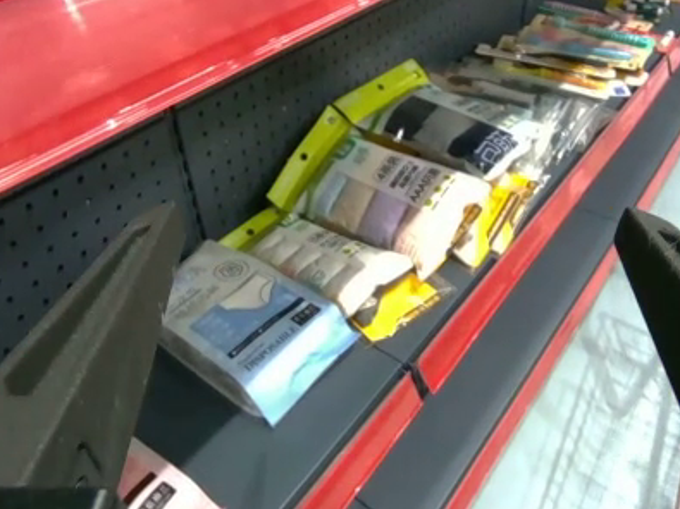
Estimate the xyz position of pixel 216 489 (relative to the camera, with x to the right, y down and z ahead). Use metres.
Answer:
(-0.100, 0.192, 0.464)

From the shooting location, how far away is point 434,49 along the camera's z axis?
92.7cm

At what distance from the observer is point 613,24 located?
109.9 cm

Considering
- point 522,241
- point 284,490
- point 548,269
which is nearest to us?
point 284,490

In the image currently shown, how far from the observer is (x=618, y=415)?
3.489ft

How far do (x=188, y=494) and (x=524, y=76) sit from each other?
0.798 metres

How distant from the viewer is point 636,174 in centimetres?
134.0

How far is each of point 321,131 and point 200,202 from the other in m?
0.178

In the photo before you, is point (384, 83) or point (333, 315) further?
point (384, 83)

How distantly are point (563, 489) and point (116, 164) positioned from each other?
2.886 ft

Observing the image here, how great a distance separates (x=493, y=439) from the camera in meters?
0.903

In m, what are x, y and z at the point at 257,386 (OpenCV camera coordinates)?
(-0.069, 0.113, 0.484)

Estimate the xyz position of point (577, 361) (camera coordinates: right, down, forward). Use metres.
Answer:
(0.488, 0.222, 1.143)

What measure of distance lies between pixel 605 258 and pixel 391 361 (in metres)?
0.795

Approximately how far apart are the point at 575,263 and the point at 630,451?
1.206 feet

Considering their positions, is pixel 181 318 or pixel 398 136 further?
pixel 398 136

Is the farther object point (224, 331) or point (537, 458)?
point (537, 458)

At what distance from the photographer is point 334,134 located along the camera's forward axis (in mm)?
723

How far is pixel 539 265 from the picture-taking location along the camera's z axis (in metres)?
1.137

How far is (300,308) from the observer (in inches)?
21.44

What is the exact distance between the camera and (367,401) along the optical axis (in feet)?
1.710

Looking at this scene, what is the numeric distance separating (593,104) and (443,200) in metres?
0.390

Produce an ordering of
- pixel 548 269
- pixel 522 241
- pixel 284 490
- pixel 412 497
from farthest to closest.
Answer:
pixel 548 269 → pixel 412 497 → pixel 522 241 → pixel 284 490
